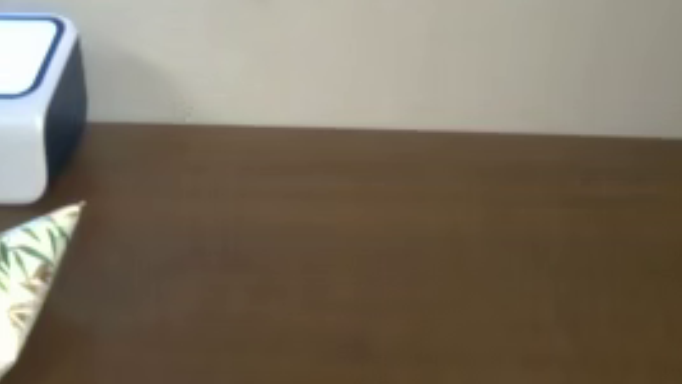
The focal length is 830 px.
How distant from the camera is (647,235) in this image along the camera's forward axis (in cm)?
49.7

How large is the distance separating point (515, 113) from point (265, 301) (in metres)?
0.285

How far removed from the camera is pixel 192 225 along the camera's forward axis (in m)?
0.501

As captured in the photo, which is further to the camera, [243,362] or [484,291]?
[484,291]

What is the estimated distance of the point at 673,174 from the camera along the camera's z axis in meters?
0.574

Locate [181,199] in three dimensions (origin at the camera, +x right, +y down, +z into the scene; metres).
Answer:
(-0.102, 0.005, 0.528)

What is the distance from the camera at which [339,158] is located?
587mm

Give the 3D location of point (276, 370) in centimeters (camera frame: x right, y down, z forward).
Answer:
(-3.0, 8.3, 38.1)

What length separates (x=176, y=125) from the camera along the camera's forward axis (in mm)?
636

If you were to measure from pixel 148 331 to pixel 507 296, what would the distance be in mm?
187

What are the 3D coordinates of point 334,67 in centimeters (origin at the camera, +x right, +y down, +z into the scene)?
(-0.5, -9.2, 61.7)

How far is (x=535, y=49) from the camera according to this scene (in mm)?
605

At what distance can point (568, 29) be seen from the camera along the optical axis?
1.958 feet

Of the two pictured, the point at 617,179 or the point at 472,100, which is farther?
the point at 472,100

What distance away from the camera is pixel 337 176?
56.2 centimetres

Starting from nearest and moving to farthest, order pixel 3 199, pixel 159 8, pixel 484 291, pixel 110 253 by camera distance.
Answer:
pixel 484 291
pixel 110 253
pixel 3 199
pixel 159 8

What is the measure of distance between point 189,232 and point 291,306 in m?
0.099

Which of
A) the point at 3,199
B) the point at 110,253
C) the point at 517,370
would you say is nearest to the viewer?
the point at 517,370

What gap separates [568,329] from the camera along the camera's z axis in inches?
16.27

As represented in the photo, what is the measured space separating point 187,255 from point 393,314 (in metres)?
0.127

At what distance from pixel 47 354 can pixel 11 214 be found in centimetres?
14.9

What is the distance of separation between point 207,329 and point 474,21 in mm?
313

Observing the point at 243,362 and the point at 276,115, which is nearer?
the point at 243,362
